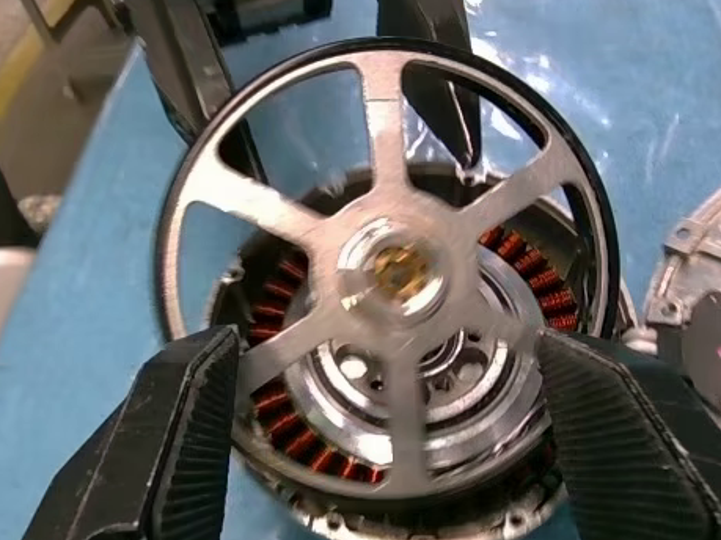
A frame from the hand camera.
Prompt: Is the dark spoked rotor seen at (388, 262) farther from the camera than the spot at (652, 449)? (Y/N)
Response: Y

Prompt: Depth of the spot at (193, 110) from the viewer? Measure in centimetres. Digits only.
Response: 12.5

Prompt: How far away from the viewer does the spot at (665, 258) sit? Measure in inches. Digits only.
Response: 5.3

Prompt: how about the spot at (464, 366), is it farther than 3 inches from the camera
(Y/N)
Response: Y

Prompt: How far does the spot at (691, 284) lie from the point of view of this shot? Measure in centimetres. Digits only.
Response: 13.1

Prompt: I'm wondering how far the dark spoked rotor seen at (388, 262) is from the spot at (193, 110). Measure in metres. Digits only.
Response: 0.052

